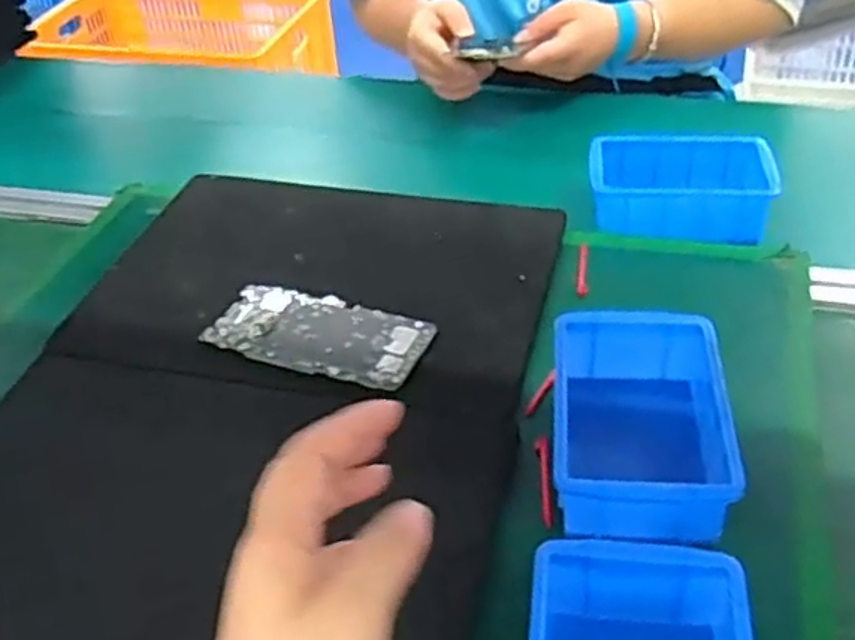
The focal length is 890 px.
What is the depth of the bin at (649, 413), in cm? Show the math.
Endpoints: (649, 310), (649, 541)
True span ~ 13.9 cm
Span in the image = 541 - 310 = 231 px
Distance from the camera = focal length * true span / span in the image = 890 * 13.9 / 231 = 53.6 cm
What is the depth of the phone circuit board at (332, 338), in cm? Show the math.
Endpoints: (223, 311), (419, 360)
True span ~ 14.6 cm
Span in the image = sqrt((419 - 223)**2 + (360 - 311)**2) = 202 px
Distance from the camera = focal length * true span / span in the image = 890 * 14.6 / 202 = 64.3 cm
